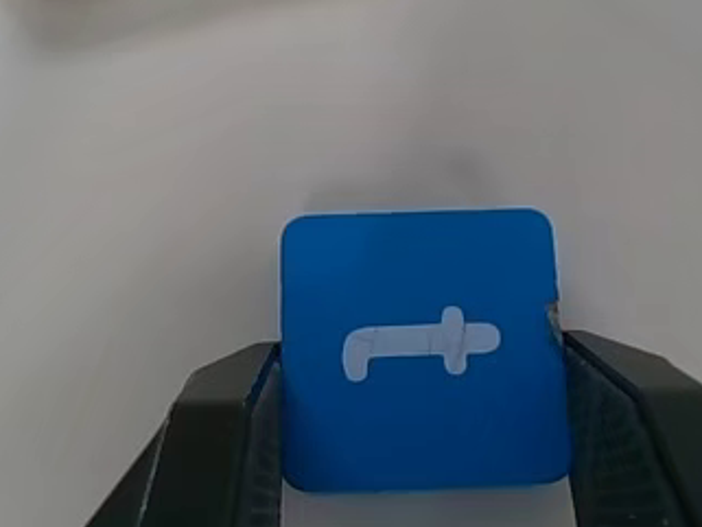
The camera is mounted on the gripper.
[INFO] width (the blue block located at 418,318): 3.0 centimeters
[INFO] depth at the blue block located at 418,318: 9.4 centimeters
